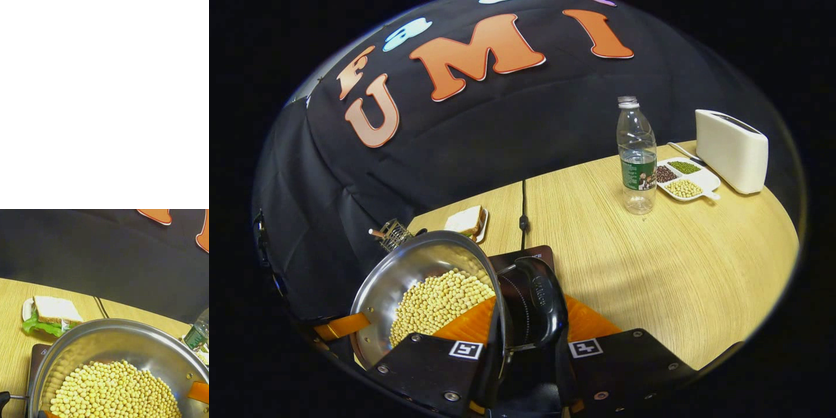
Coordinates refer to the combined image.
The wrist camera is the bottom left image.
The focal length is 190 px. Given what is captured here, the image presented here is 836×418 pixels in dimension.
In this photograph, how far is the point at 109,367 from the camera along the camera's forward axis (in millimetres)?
267

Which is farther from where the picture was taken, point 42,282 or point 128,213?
point 42,282

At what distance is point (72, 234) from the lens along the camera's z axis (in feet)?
1.88

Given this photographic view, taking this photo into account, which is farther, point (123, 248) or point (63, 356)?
point (123, 248)

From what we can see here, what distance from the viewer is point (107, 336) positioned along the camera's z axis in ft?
0.83

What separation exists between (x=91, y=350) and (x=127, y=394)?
85 millimetres

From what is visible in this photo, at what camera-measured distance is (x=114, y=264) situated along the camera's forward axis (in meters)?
0.67

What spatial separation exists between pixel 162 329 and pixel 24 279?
550 mm

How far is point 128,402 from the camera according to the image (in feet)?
0.76

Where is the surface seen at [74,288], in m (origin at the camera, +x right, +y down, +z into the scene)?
(-0.107, -0.103, 0.699)

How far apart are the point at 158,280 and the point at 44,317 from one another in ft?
1.70

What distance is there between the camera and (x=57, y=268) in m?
0.64

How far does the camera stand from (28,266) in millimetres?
611

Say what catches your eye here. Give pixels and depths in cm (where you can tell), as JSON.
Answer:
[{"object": "pot", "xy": [124, 395], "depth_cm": 23.8}, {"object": "sandwich", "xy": [53, 314], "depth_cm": 41.2}, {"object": "induction cooktop", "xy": [35, 365]}]

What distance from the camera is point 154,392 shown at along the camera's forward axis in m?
0.27

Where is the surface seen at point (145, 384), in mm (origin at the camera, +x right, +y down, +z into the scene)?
(73, 113, 272)

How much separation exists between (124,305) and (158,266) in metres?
0.22

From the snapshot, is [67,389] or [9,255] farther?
[9,255]
